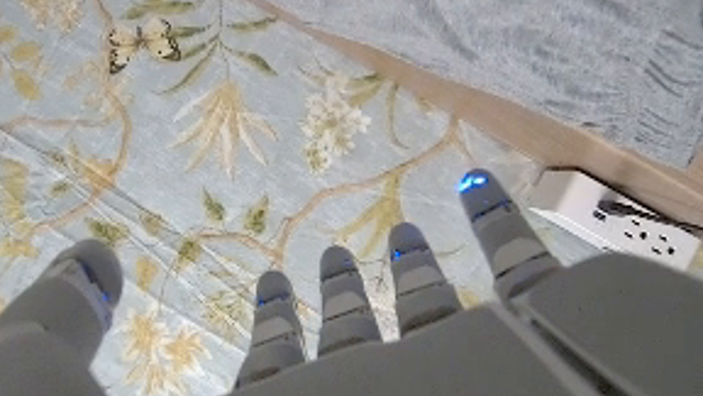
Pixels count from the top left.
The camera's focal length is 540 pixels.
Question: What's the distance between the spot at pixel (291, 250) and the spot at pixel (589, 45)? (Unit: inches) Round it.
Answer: 16 inches

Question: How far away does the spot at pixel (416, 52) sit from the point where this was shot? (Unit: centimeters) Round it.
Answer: 41 centimeters

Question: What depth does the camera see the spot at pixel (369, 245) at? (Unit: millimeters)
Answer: 621 millimeters

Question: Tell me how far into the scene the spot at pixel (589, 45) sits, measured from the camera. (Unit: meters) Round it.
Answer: 0.29 meters

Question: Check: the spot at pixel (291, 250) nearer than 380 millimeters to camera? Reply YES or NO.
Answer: NO

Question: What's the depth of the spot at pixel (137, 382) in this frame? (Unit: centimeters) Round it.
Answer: 60 centimeters

